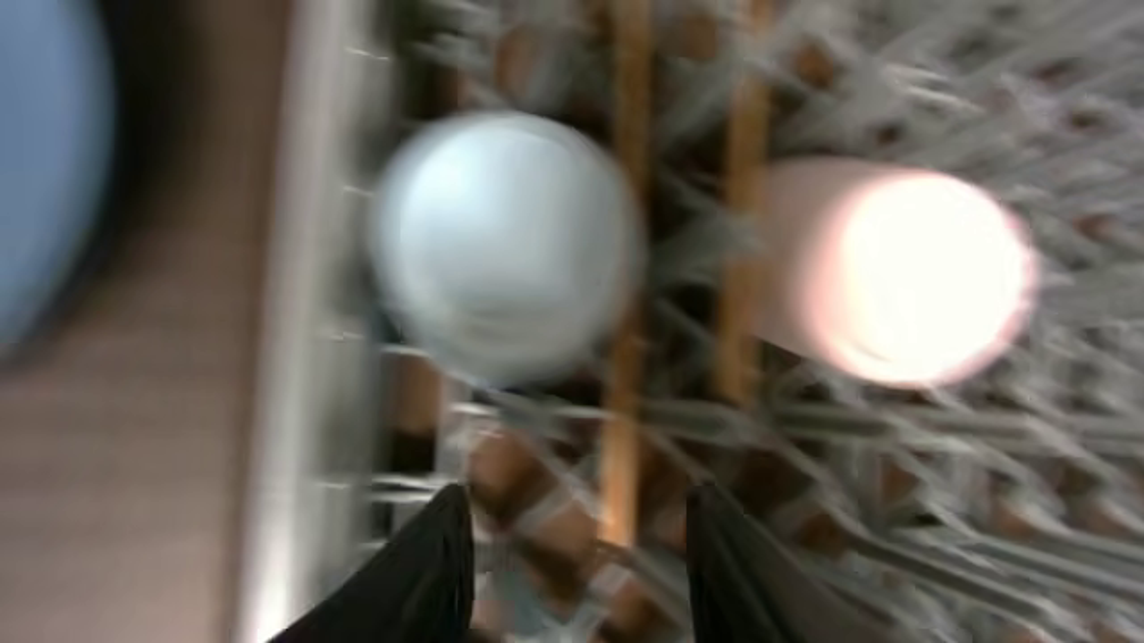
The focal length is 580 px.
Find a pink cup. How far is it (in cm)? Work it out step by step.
Location: (900, 275)
Edge pixels: (890, 384), (905, 169)
Size in the image = sqrt((905 - 890)^2 + (384 - 169)^2) = 216 px
Physical size ≈ 5.7 cm
Depth = focal length * physical size / size in the image = 580 * 5.7 / 216 = 15.3 cm
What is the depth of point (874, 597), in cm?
17.1
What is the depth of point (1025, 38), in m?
0.29
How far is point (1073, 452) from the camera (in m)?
0.27
